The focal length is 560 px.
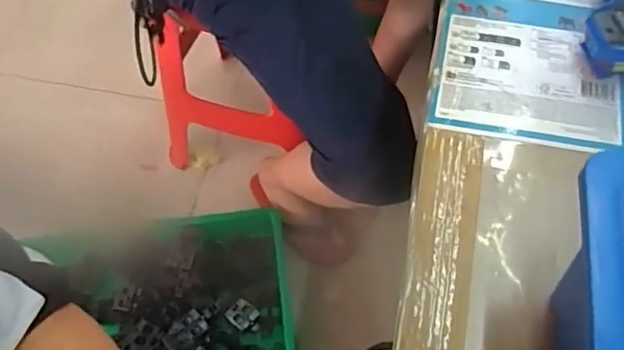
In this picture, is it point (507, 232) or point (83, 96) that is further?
point (83, 96)

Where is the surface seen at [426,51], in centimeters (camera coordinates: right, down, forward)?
(22.2, -23.9, 106.5)

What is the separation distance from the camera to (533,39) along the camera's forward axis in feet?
1.424

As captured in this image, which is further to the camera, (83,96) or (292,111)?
(83,96)

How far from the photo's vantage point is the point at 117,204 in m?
1.292

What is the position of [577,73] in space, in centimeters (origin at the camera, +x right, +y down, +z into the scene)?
(20.3, -7.8, 40.9)

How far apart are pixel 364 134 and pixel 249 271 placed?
47.7 centimetres

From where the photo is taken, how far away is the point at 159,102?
137.2 centimetres

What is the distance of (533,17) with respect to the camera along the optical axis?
447mm

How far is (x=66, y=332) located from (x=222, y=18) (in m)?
0.499

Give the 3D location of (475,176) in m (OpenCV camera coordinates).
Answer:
(0.113, 0.001, 0.373)

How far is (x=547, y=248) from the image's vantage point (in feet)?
1.109

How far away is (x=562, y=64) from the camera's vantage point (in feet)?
1.366

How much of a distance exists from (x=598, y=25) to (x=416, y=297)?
0.246 meters

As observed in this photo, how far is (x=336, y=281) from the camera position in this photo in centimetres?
109.1

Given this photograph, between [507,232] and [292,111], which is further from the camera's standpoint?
[292,111]

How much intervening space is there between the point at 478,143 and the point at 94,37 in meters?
1.330

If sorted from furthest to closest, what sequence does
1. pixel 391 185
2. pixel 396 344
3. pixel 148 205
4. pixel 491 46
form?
pixel 148 205 > pixel 391 185 > pixel 491 46 > pixel 396 344

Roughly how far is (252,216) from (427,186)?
769 millimetres

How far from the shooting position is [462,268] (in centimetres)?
33.8

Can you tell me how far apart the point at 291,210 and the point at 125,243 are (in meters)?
0.317

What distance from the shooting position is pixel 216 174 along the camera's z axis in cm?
127.1

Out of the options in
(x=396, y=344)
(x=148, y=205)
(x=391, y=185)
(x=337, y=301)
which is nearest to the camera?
(x=396, y=344)
